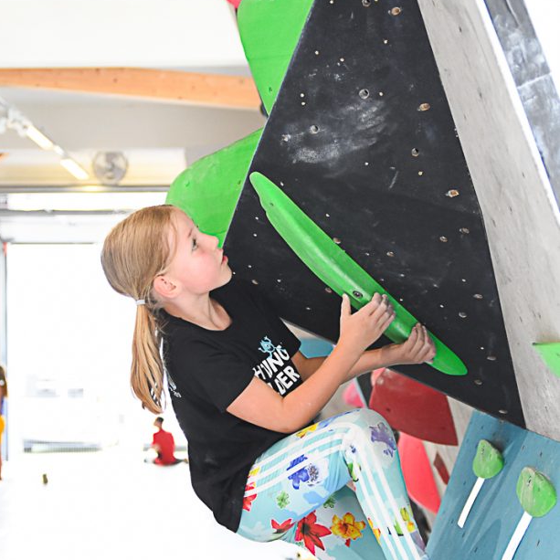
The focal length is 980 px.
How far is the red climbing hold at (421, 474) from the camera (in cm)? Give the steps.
Edge pixels: (408, 435), (430, 514)
Actual span ≈ 31.0 cm
Span in the image = √((430 - 408)² + (514 - 435)²) = 82 px
Distance = focal length · actual span / span in the image = 980 · 31.0 / 82 = 370.5 cm
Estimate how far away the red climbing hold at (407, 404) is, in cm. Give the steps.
Edge pixels: (371, 389), (455, 429)
Actual span ≈ 25.1 cm
Span in the image = √((455 - 371)² + (429 - 389)²) = 93 px
Distance = focal length · actual span / span in the image = 980 · 25.1 / 93 = 264.5 cm
